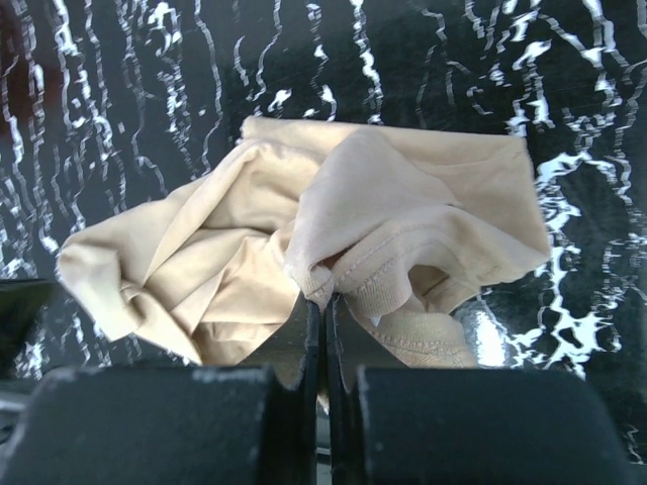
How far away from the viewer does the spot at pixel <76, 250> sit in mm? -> Seen from the camera, the spot at pixel <76, 250> lies at a depth of 404mm.
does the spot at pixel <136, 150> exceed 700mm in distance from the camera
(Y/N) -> N.
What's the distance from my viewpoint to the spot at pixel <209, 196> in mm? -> The distance between the lens and the spot at pixel <209, 196> is 332mm.
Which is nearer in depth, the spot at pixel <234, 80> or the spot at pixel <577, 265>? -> Of the spot at pixel <234, 80> and the spot at pixel <577, 265>, the shallower in depth is the spot at pixel <577, 265>.
